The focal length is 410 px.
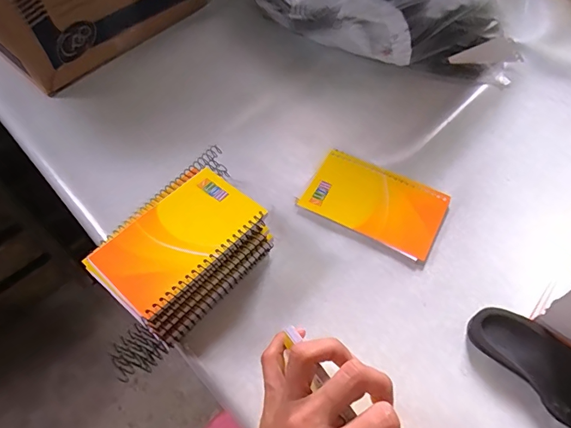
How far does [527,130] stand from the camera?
0.474 metres

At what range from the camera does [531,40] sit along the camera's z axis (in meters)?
0.542

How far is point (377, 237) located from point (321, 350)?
0.173 m

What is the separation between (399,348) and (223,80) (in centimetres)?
37.4

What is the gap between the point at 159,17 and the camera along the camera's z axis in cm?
57.7

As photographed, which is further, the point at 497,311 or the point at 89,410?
the point at 89,410

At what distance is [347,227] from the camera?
406 millimetres

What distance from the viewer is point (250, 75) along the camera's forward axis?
1.722ft

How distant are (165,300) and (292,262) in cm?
12.7

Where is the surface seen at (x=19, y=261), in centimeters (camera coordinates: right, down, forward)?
(-74.4, 13.3, 113.1)

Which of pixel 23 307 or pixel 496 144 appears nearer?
pixel 496 144

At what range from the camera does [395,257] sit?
0.391 metres

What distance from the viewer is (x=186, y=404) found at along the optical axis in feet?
3.433

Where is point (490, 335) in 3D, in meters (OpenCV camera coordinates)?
(0.163, 0.097, 0.335)

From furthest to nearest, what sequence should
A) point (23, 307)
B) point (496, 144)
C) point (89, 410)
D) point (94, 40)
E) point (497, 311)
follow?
point (23, 307) > point (89, 410) > point (94, 40) > point (496, 144) > point (497, 311)

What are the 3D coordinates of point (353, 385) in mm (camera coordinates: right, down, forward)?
(39, 97, 235)

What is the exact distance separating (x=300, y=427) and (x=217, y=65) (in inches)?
17.20

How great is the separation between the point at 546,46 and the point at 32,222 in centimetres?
119.9

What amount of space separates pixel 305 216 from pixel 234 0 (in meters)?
0.369

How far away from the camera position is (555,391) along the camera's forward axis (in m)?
0.314

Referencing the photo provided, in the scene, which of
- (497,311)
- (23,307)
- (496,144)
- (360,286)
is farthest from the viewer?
(23,307)

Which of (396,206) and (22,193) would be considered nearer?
(396,206)

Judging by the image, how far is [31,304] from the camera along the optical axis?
3.889 feet
